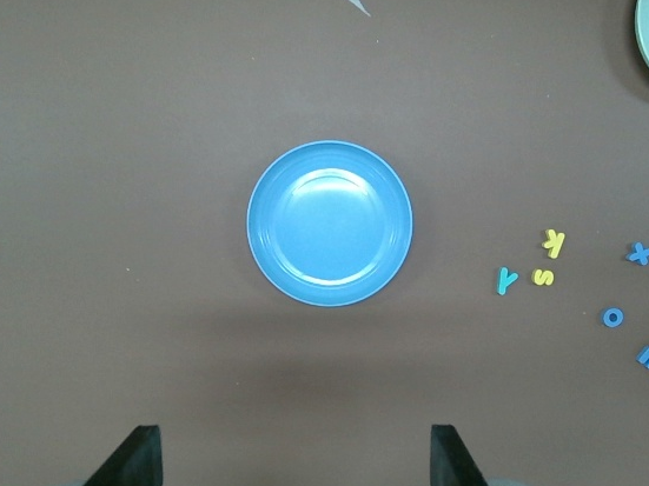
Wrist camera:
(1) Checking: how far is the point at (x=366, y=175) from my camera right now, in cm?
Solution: Somewhere near 55.3 cm.
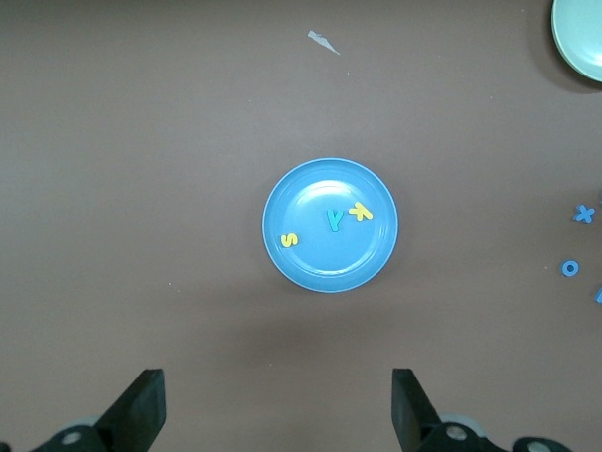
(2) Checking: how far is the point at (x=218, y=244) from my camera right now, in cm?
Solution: Somewhere near 58.7 cm.
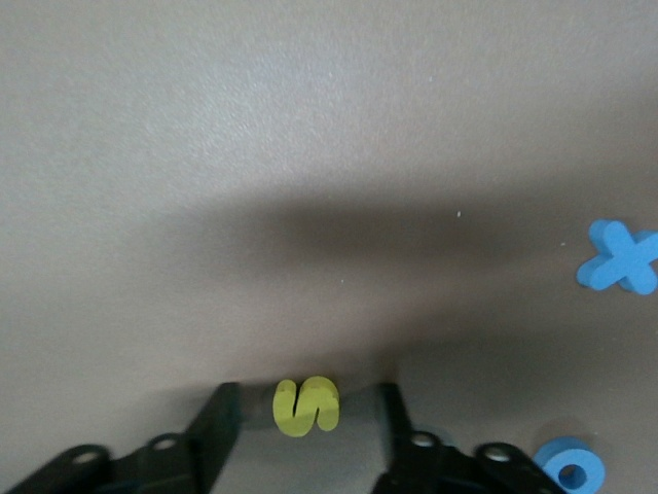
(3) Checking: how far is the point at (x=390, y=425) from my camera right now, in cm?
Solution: Somewhere near 12.7 cm.
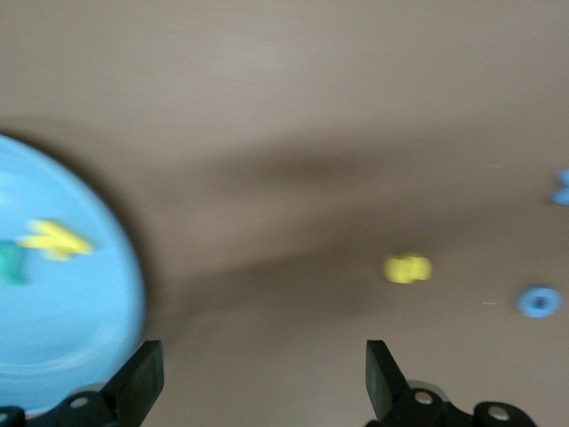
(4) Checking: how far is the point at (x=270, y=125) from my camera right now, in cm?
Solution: Somewhere near 21.7 cm.
